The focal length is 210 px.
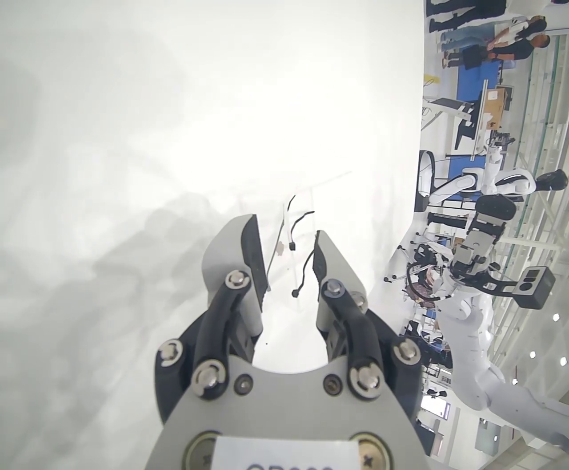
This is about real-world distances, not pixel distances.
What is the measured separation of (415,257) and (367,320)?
385.4cm

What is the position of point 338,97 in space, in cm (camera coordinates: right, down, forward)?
(5.2, -14.8, 22.5)

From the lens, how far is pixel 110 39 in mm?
84

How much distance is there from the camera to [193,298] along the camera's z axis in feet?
0.46

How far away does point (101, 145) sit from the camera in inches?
3.58

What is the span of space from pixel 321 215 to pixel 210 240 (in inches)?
5.49

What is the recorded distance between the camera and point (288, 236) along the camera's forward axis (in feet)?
0.68

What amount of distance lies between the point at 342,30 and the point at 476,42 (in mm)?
4576

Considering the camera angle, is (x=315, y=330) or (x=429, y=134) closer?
(x=315, y=330)

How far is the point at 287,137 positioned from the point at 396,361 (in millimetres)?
172

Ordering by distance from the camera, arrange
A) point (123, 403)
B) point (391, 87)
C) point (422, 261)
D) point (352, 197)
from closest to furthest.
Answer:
point (123, 403)
point (352, 197)
point (391, 87)
point (422, 261)

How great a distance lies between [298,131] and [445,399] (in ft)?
23.31

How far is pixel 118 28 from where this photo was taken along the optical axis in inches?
3.35

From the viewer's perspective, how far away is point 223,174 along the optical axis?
0.14 metres

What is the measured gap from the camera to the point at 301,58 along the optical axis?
17.3cm

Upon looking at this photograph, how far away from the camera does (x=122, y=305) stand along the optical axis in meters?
0.11

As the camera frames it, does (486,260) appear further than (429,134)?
No

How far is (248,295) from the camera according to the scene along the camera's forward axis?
8.4 centimetres

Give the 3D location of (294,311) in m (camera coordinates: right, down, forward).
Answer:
(0.005, 0.087, 0.239)

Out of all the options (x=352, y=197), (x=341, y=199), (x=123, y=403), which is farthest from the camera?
(x=352, y=197)

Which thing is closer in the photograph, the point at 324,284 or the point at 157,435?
the point at 324,284

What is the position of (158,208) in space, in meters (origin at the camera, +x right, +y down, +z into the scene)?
(-0.073, -0.015, 0.114)

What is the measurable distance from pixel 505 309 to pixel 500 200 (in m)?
6.50
